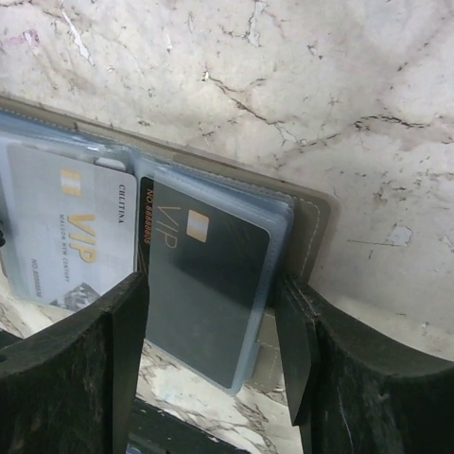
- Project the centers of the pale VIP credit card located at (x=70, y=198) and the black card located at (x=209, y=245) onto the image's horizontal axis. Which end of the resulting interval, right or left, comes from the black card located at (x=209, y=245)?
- Right
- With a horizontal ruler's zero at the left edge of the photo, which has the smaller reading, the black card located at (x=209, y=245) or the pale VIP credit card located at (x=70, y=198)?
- The pale VIP credit card
